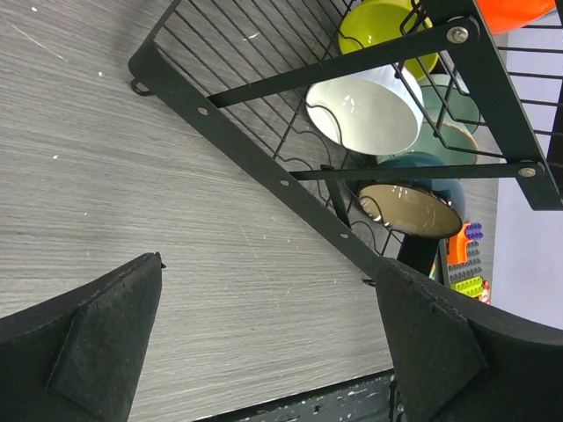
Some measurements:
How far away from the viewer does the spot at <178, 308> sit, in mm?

333 millimeters

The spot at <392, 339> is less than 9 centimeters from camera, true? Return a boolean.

false

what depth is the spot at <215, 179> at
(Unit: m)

0.355 meters

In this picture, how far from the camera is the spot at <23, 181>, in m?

0.254 meters

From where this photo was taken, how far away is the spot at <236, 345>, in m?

0.375 meters

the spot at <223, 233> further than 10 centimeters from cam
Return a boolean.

true

